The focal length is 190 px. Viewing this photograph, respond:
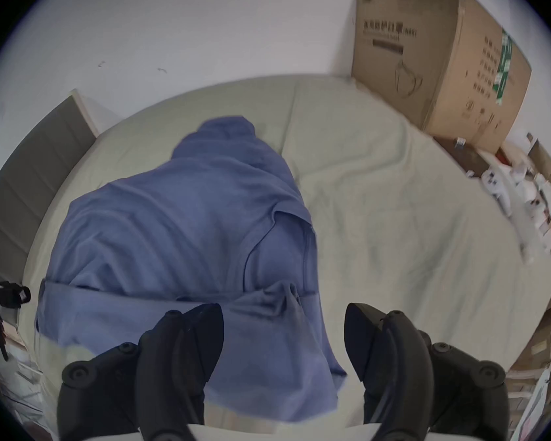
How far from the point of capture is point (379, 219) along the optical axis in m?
0.232

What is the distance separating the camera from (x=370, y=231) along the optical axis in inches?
8.80

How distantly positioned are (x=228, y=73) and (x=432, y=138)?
862 mm

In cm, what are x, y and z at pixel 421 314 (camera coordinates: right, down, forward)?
(17.1, 10.9, 15.5)

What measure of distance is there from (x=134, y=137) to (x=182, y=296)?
61.8 cm

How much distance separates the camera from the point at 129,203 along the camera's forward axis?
269 mm

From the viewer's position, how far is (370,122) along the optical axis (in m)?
0.388

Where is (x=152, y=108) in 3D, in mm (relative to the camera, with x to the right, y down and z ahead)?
(-602, -548, 675)

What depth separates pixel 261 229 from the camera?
229 mm

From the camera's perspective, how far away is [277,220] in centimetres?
23.4

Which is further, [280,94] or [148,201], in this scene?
[280,94]

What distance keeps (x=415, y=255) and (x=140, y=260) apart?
1.228 ft

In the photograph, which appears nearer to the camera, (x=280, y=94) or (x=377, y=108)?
(x=377, y=108)

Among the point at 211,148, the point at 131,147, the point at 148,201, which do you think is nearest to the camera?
the point at 148,201

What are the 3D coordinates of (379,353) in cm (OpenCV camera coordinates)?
(4.5, 5.8, 5.9)

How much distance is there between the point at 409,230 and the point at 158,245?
1.158 ft

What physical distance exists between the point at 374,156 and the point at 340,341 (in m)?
0.312

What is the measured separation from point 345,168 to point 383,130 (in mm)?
210

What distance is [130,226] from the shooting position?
0.242 m

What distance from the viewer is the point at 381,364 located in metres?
0.054

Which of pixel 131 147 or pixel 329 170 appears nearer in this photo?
pixel 329 170

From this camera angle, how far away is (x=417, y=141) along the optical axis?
0.346 meters

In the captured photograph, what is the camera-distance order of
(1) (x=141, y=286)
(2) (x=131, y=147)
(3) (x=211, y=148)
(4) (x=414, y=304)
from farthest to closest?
(2) (x=131, y=147) > (3) (x=211, y=148) > (1) (x=141, y=286) > (4) (x=414, y=304)
